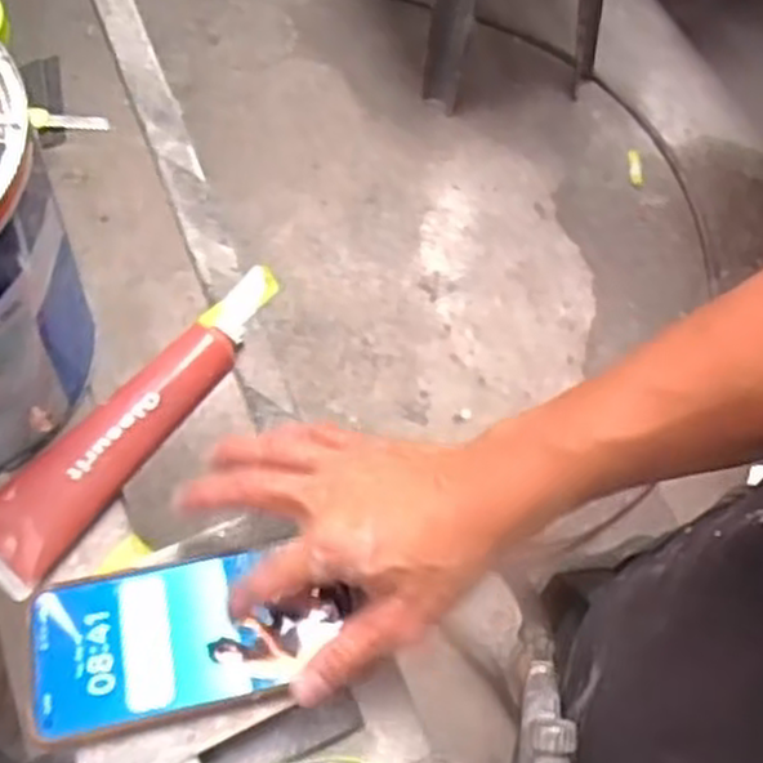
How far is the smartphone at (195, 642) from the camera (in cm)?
49.1
